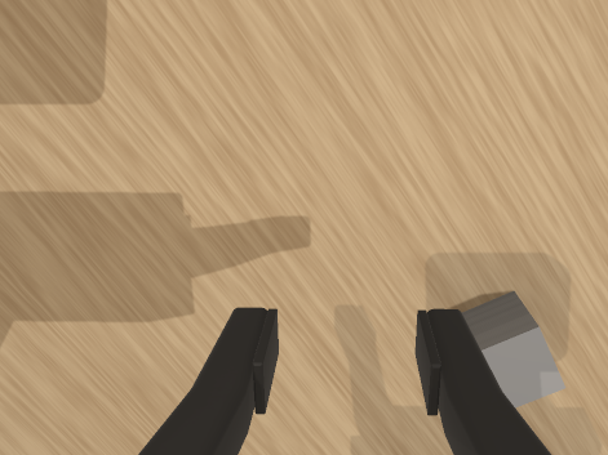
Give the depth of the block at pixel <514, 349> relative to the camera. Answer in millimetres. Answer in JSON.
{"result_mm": 191}
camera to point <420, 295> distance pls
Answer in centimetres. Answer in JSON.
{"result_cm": 22.0}
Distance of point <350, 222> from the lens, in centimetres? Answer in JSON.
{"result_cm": 21.2}
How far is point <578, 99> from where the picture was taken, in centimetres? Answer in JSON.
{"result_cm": 18.6}
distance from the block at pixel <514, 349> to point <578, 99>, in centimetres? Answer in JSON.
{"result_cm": 10.2}
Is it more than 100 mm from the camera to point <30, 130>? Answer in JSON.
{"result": true}
